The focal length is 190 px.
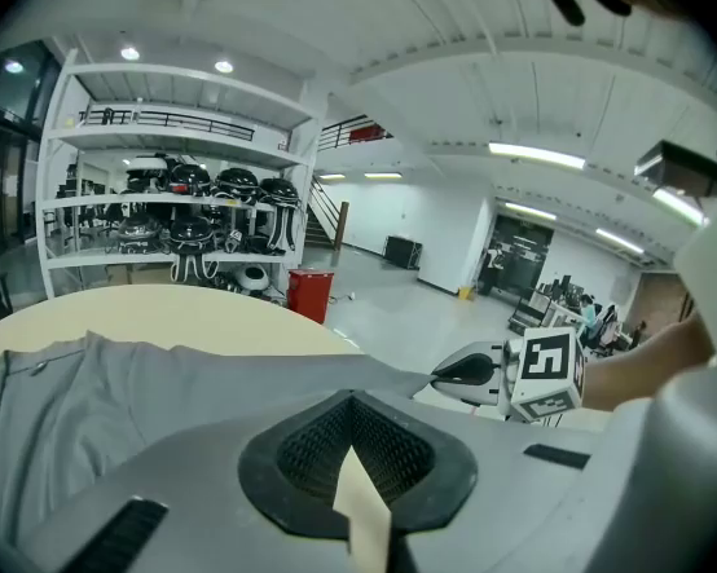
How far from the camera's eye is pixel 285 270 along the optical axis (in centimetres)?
174.1

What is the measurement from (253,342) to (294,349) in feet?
0.230

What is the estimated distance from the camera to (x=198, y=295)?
0.354m

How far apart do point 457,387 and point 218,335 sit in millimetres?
375

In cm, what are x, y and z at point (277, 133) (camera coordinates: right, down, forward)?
(-75.4, -148.4, 153.6)

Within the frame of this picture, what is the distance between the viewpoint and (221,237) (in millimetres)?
1252

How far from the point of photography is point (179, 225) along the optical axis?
957 millimetres

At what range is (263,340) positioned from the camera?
29.6 cm

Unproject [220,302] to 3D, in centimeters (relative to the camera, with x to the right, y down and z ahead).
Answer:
(-29.1, 3.0, 35.9)

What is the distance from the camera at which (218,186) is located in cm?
102.8

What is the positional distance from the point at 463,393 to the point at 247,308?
0.409 meters

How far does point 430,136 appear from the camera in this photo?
2.505 m

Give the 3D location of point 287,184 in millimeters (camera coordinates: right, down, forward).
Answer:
(-539, -803, 1380)

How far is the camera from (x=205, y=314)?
0.305m

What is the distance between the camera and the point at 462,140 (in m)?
2.269

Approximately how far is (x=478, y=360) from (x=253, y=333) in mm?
361
